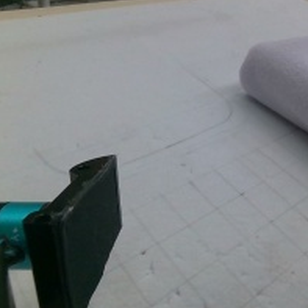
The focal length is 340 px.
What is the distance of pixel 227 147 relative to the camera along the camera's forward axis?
22.5 cm

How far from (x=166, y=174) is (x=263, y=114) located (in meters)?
0.10

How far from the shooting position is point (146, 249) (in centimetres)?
16.4

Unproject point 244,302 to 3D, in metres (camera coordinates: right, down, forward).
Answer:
(0.040, 0.066, 0.144)

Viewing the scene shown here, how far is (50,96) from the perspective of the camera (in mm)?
257

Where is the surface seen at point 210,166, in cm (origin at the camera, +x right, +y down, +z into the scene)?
(3.6, 0.8, 21.0)

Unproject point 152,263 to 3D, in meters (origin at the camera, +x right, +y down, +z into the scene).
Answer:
(0.000, 0.051, 0.158)

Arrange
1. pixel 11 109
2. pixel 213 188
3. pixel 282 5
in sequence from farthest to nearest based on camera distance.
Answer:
pixel 282 5 > pixel 11 109 > pixel 213 188

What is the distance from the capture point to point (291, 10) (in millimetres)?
467

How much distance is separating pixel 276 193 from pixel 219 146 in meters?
0.05

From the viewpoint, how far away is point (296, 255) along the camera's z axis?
0.16m

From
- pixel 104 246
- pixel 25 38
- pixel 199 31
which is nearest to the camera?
pixel 104 246

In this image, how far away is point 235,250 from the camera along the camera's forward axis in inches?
6.47

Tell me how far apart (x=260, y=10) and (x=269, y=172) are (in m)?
0.33

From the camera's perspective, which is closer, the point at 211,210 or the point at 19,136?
the point at 211,210

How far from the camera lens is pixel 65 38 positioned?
33.0cm

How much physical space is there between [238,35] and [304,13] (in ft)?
0.53

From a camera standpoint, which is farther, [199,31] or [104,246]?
[199,31]

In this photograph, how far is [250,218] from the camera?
18.0cm

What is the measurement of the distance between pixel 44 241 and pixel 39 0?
2036 mm

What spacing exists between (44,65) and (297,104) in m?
0.20

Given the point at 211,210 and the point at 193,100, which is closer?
the point at 211,210

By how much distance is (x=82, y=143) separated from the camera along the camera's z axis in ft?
0.72
